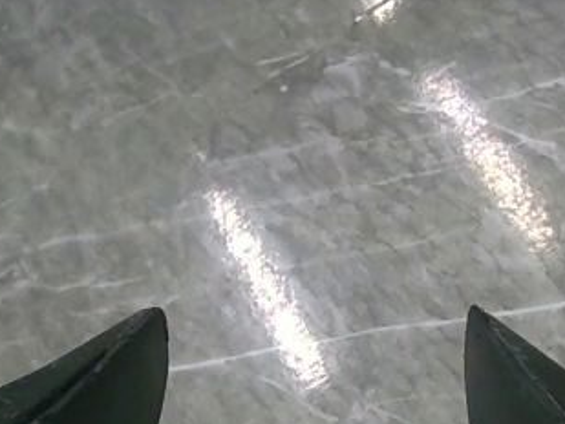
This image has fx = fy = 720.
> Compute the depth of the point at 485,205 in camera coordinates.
It's roughly 34.0 centimetres from the lens.
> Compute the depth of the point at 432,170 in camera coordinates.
It's roughly 35.4 centimetres from the lens.
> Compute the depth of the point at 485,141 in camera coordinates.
It's roughly 34.8 centimetres from the lens.
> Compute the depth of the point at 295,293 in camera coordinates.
It's roughly 36.6 centimetres from the lens.
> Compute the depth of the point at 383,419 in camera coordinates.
It's roughly 33.5 centimetres from the lens.
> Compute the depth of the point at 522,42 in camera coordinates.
It's roughly 35.2 centimetres from the lens.
